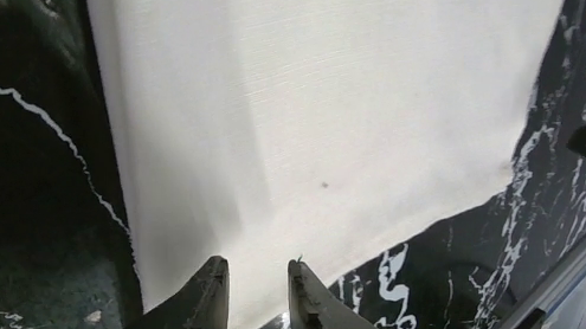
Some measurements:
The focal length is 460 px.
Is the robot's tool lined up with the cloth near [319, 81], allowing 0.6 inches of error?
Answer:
No.
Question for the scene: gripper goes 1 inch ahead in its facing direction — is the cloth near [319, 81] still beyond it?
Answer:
Yes.
